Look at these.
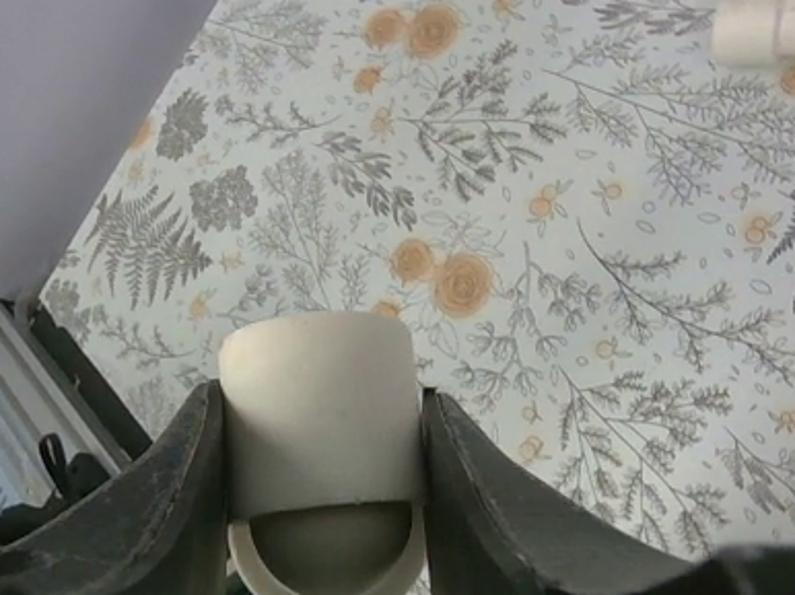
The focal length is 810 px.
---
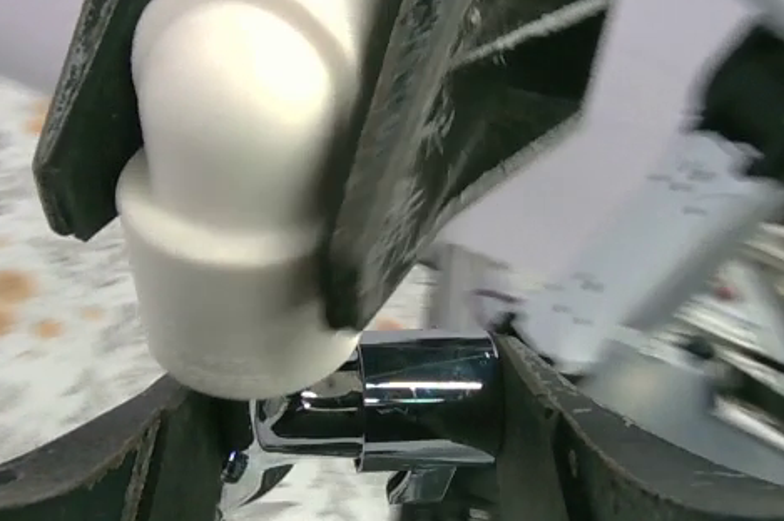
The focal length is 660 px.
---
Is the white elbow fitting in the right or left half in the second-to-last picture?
Right
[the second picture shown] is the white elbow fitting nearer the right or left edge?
Left
